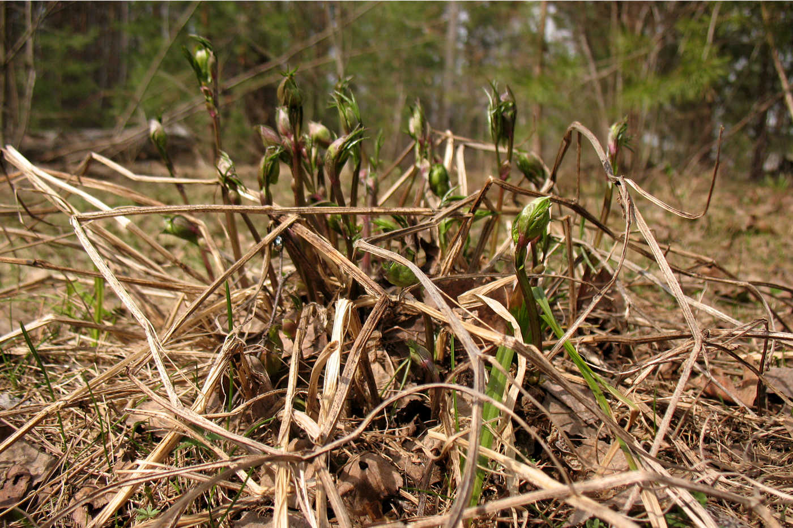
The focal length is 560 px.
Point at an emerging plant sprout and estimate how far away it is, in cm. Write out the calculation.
Location: (614, 158)
Opposite edges: (598, 245), (623, 117)
Apparent size = sqrt((623 - 598)^2 + (245 - 117)^2) = 130 px
True size ≈ 8.4 cm
Depth = focal length * true size / apparent size = 560 * 8.4 / 130 = 36.2 cm
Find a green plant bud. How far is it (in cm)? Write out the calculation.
Location: (501, 114)
Opposite edges: (494, 82), (502, 141)
Apparent size = sqrt((502 - 494)^2 + (141 - 82)^2) = 60 px
True size ≈ 3.8 cm
Depth = focal length * true size / apparent size = 560 * 3.8 / 60 = 35.5 cm
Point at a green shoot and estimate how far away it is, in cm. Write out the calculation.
Location: (45, 375)
Opposite edges: (21, 321), (65, 448)
Apparent size = sqrt((65 - 21)^2 + (448 - 321)^2) = 134 px
True size ≈ 7.7 cm
Depth = focal length * true size / apparent size = 560 * 7.7 / 134 = 32.2 cm
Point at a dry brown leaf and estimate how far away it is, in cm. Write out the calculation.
Location: (369, 484)
Opposite edges: (354, 514), (382, 456)
Apparent size = sqrt((382 - 354)^2 + (514 - 456)^2) = 64 px
True size ≈ 3.3 cm
Depth = focal length * true size / apparent size = 560 * 3.3 / 64 = 28.9 cm
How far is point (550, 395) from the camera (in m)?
0.33
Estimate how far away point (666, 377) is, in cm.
36.2
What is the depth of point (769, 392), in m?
0.35
